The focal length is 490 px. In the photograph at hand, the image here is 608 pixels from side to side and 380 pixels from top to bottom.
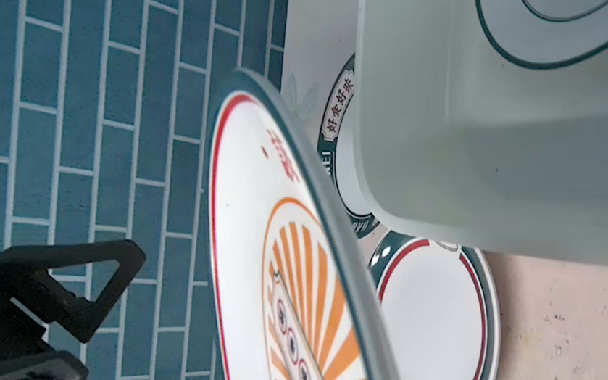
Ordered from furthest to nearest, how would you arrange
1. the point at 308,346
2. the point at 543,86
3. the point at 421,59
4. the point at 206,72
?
the point at 206,72
the point at 421,59
the point at 543,86
the point at 308,346

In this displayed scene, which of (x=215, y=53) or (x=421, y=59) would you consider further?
(x=215, y=53)

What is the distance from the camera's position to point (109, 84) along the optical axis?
2.348ft

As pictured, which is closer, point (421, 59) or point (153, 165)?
point (421, 59)

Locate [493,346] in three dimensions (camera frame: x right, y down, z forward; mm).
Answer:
(133, 102, 313)

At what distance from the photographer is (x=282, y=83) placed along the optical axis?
0.743m

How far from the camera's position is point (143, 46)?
0.733 meters

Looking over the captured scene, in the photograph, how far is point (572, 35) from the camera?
0.295 meters

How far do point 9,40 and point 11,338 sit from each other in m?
0.474

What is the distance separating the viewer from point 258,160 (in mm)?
160

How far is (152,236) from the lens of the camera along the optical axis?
0.727 m

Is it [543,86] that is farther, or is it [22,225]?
[22,225]

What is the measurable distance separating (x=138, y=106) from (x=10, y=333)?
464 millimetres

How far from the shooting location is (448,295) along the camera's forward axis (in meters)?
0.372

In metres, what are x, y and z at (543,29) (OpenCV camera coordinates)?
(0.161, -0.100, 0.317)

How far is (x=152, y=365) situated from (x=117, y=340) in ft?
0.184

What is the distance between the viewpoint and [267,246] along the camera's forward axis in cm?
17.2

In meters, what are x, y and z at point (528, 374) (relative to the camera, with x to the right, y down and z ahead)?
(0.151, 0.116, 0.294)

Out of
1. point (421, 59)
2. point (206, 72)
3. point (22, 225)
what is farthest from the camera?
point (206, 72)

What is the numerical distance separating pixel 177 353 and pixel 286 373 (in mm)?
605

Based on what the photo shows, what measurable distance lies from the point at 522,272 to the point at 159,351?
0.561 meters

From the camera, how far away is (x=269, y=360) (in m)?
0.186

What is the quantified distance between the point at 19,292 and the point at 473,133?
311 millimetres
